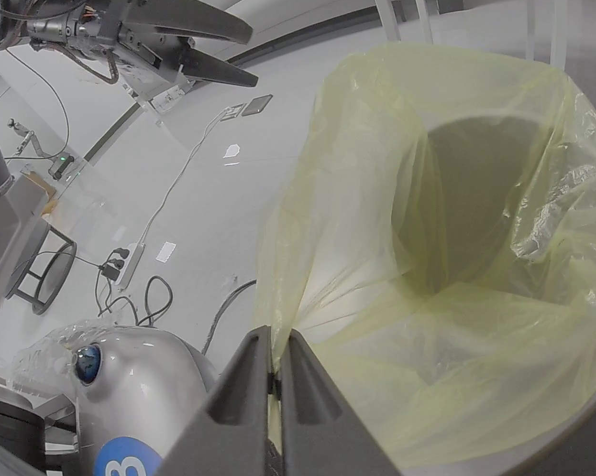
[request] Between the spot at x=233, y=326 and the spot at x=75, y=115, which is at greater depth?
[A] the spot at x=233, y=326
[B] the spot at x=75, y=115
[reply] B
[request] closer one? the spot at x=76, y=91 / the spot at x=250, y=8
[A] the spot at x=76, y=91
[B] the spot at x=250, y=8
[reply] B
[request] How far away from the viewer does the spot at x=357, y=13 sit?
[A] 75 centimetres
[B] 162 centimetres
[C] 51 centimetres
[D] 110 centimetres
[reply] D
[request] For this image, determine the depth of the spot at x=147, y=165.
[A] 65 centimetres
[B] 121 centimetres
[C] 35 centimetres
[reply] B
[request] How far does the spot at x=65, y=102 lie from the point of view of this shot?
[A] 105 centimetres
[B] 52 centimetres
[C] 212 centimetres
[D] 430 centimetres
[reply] C
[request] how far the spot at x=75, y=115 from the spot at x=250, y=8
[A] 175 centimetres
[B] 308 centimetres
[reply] B
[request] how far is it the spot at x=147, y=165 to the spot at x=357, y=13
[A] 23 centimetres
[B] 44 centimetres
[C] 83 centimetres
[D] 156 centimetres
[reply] D
